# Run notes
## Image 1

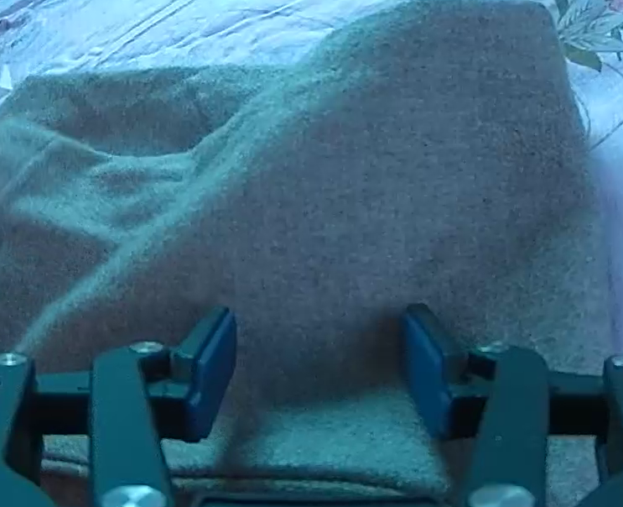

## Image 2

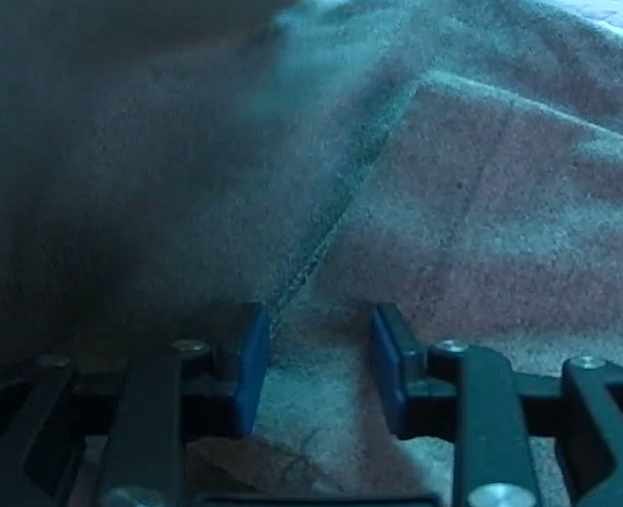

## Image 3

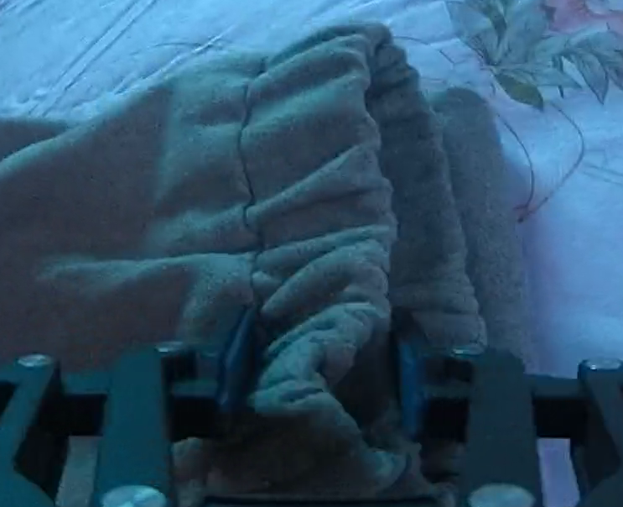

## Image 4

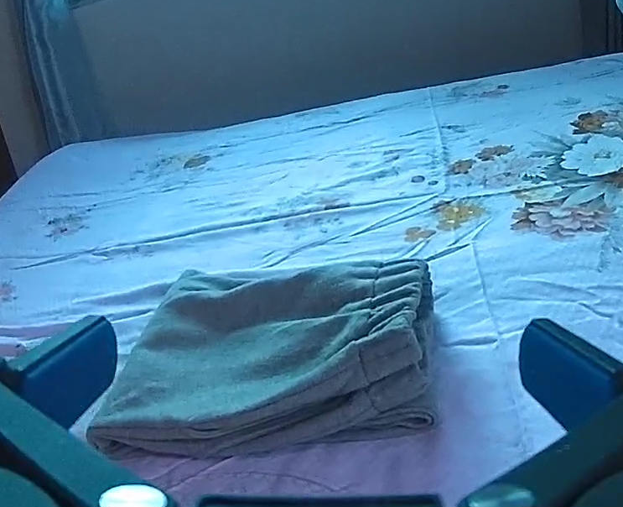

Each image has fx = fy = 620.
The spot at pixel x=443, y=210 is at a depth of 784 millimeters.
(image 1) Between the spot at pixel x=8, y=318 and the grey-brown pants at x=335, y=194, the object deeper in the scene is the spot at pixel x=8, y=318.
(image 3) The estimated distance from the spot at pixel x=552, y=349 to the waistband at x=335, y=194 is 81 millimeters.
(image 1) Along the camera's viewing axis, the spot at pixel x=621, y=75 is 200 millimeters out.
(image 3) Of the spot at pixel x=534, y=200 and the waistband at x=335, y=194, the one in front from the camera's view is the waistband at x=335, y=194.
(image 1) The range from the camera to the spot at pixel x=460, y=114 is 145 millimeters.
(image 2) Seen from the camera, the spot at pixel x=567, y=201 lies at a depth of 175 millimeters.
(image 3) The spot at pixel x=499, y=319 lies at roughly 147 millimeters from the camera.
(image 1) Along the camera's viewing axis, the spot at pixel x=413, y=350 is 120 millimeters out.
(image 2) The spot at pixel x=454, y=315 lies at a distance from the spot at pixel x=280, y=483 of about 62 millimeters.
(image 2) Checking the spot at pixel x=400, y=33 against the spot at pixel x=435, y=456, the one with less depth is the spot at pixel x=435, y=456.
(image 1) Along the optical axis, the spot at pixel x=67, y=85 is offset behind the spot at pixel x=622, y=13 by 107 millimeters.
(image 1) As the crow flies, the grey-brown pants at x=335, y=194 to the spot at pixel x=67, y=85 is 245 millimeters.
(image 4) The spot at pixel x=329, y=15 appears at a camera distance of 1697 millimeters.
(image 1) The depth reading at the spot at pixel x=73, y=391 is 90 millimeters.
